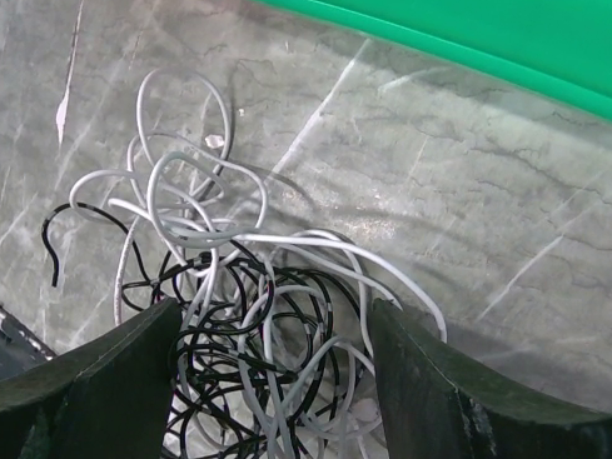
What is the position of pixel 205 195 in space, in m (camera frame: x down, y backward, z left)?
(-0.012, -0.181, 0.037)

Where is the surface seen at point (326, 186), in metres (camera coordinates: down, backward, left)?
(-0.013, -0.157, -0.006)

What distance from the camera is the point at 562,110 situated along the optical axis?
12.3 cm

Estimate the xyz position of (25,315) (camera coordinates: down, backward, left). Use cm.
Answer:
(4.5, -25.2, 14.7)

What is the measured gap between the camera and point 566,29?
0.09 meters

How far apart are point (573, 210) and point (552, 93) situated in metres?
0.04

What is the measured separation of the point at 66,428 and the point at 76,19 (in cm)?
18.7

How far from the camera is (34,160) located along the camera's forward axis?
0.757 feet

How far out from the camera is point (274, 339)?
16.8 cm

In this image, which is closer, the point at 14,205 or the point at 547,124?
the point at 547,124

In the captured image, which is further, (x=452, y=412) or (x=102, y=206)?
(x=102, y=206)

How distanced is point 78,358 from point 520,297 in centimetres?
10.9

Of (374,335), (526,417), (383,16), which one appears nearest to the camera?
(526,417)

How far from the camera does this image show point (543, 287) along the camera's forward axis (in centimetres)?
12.9

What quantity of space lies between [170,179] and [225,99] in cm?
3.9

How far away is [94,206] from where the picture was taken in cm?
21.3

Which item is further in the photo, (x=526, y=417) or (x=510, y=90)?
(x=510, y=90)

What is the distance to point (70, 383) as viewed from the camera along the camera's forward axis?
80mm

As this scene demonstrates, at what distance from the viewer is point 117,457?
0.09 m

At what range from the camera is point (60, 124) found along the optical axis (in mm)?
218

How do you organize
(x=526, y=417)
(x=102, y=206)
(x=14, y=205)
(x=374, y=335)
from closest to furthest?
(x=526, y=417) < (x=374, y=335) < (x=102, y=206) < (x=14, y=205)

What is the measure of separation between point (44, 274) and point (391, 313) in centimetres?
18.7

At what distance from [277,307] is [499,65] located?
4.04 inches
